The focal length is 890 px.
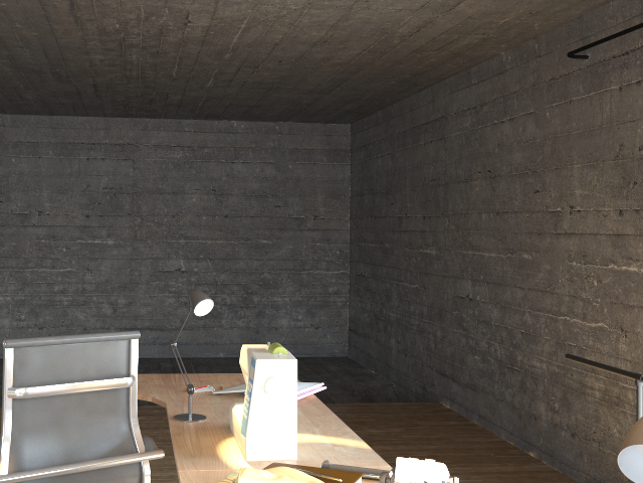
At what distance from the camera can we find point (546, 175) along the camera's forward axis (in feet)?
17.4

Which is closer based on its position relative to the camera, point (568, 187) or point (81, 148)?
point (568, 187)

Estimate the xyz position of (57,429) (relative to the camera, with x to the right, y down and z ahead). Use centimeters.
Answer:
(-78, 56, 261)

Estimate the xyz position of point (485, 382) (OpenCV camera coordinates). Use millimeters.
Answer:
(1108, 956, 6184)

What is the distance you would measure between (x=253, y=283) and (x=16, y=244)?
259 cm

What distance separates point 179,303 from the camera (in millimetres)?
9602

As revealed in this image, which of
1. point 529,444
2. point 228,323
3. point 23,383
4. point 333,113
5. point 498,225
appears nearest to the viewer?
point 23,383

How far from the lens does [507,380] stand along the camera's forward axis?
19.1 feet

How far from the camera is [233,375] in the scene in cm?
363

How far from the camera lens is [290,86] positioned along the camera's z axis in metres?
7.29

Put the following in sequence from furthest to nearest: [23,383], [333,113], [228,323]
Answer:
[228,323]
[333,113]
[23,383]

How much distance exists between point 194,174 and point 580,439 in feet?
18.8

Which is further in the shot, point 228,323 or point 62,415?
point 228,323

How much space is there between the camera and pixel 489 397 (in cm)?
612

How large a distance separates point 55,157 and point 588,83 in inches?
243

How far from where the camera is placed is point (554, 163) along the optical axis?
5.21 meters

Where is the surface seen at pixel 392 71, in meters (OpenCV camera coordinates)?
(0.52, -1.26, 6.63)

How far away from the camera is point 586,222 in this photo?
15.9ft

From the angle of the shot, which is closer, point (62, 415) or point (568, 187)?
point (62, 415)

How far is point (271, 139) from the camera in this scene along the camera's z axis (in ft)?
32.1

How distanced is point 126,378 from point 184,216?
6.97m

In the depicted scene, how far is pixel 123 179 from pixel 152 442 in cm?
696

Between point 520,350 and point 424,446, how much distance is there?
0.84 meters
